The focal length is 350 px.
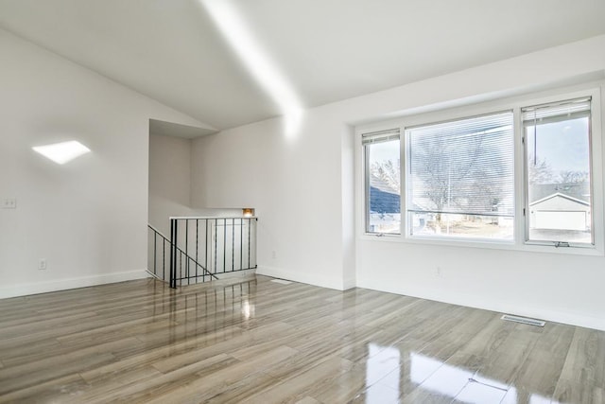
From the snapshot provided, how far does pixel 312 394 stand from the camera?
2.07 metres

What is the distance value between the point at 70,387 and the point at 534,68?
4439mm

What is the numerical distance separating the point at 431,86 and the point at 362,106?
2.96ft

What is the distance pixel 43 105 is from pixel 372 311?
486 cm

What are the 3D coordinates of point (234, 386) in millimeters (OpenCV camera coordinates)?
(-413, 1126, 2156)

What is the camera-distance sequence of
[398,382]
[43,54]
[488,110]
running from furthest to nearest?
[43,54], [488,110], [398,382]

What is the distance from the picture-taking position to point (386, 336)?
3.03 meters

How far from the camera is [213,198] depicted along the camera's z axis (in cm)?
675

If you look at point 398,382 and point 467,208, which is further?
point 467,208

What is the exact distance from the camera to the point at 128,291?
460 centimetres

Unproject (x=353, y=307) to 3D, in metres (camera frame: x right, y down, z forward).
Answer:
(0.56, 1.17, 3.92)

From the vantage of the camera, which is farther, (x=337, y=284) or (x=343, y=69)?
(x=337, y=284)

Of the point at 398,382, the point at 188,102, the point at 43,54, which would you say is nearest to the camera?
the point at 398,382

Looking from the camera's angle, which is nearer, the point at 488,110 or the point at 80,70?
the point at 488,110

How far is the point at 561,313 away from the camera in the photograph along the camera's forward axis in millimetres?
3350

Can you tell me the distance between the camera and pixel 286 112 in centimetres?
534

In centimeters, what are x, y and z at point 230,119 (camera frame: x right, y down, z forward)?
(-123, -139, 598)

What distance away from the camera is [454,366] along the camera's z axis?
246 cm

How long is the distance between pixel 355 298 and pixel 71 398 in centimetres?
300

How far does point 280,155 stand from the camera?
551 centimetres

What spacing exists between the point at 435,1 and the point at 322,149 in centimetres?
243

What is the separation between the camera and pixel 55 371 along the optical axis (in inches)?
92.7

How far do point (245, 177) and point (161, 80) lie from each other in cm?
198
